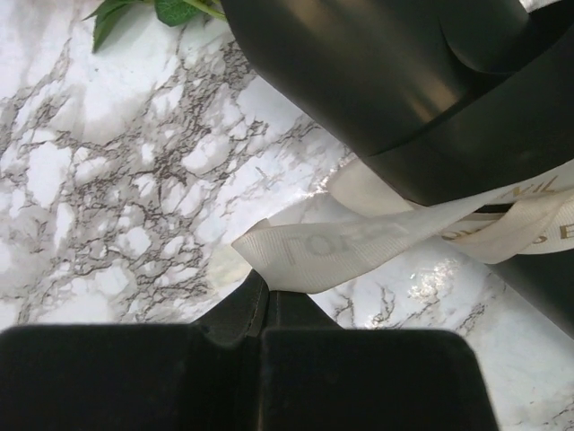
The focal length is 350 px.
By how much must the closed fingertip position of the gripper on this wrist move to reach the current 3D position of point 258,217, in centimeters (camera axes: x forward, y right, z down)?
(9.8, -1.5, -2.0)

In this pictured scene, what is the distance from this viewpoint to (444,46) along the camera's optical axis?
136 mm

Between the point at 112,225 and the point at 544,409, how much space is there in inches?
12.92

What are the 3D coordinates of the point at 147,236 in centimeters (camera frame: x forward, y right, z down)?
(27.2, -11.0, 1.3)

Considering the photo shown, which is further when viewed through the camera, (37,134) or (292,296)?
(37,134)

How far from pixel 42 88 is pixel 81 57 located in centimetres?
4.5

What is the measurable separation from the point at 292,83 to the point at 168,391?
155 millimetres

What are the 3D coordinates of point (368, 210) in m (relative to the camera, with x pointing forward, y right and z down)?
(0.190, 0.042, -0.005)

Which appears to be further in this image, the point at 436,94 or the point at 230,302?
the point at 436,94

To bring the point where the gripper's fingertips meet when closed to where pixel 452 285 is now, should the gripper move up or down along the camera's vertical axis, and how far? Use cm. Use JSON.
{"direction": "down", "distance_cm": 2.3}

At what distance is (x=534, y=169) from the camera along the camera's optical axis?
0.138 meters

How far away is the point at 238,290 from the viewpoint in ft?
0.347

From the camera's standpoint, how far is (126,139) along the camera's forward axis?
0.264 metres

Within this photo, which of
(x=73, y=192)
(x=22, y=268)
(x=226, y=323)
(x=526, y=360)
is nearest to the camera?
(x=226, y=323)

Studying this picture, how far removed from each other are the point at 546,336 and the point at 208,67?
0.277m

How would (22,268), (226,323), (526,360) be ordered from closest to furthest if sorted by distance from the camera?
(226,323) → (526,360) → (22,268)

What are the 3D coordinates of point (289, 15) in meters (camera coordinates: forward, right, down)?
(0.144, 0.000, -0.084)

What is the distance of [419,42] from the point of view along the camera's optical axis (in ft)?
0.448

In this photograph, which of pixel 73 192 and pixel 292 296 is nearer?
pixel 292 296

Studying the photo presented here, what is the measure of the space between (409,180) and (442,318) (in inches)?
4.39

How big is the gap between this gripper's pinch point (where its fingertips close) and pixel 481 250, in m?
0.098

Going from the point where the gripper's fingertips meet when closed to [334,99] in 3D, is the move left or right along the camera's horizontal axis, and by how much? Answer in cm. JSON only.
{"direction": "right", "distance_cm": 2.7}

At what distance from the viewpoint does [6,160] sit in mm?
296

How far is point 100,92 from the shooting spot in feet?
0.864

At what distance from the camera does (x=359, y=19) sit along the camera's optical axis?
13.8cm

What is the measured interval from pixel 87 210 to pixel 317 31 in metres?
0.235

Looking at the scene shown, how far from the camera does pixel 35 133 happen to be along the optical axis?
284 mm
